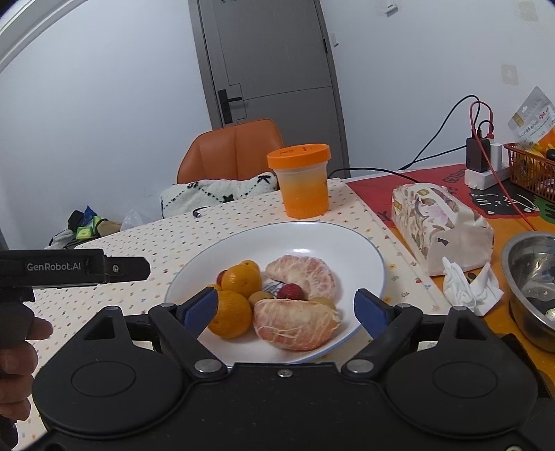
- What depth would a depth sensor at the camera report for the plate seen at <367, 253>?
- Roughly 24 cm.
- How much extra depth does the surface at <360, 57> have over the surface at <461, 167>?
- Roughly 60 cm.
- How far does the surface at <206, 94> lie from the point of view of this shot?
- Roughly 149 cm.
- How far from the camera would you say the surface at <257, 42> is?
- Roughly 138 cm.
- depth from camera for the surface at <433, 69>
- Roughly 68 cm.
